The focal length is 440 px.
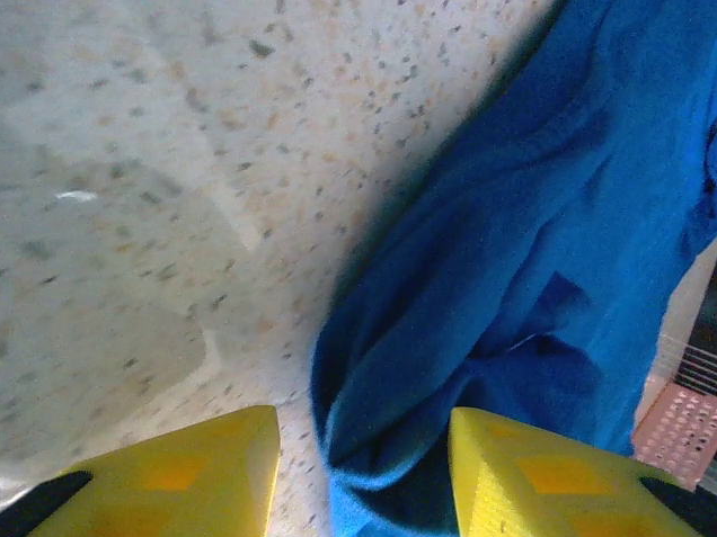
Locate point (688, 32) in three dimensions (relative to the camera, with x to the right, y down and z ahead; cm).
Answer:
(14.4, -10.4, 19.1)

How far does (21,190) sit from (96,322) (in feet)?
0.08

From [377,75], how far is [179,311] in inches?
2.65

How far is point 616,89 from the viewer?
139mm

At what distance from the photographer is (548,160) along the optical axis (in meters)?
0.12

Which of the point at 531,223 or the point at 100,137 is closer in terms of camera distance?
the point at 100,137

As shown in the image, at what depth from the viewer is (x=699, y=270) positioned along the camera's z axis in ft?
1.58

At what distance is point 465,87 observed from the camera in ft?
0.40

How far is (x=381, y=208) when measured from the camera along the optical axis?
117 millimetres

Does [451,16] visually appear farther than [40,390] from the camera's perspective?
Yes

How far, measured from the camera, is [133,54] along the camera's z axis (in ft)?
0.22

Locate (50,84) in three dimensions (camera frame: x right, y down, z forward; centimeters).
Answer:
(-4.4, -2.6, 6.2)

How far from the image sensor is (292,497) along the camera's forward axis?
0.14m

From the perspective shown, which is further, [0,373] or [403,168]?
[403,168]

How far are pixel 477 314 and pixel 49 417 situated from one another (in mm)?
95

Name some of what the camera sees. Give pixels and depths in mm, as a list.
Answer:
- shirt (448, 337): 109 mm

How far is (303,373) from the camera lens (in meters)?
0.12

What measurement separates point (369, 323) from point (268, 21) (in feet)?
0.23
